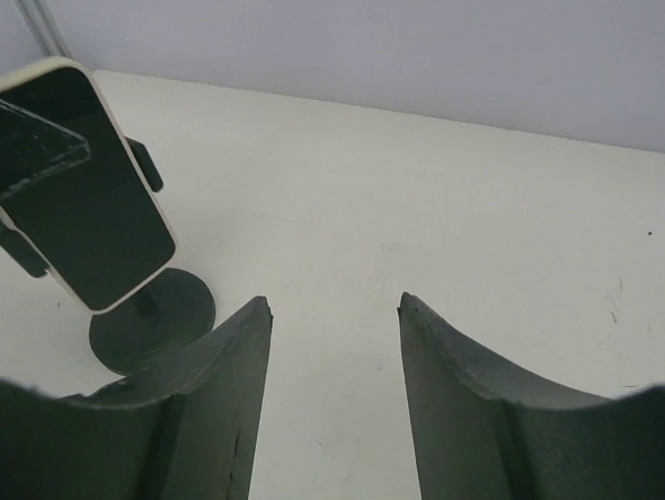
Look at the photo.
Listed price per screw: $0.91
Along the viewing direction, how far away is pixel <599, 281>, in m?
0.425 meters
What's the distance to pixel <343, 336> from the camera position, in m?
0.397 meters
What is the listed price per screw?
The listed price is $0.91 per screw.
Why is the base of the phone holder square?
It isn't square; it's round.
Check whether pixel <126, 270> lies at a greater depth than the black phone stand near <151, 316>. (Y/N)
N
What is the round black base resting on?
The white surface
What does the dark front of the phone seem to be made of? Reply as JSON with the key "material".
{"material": "glass"}
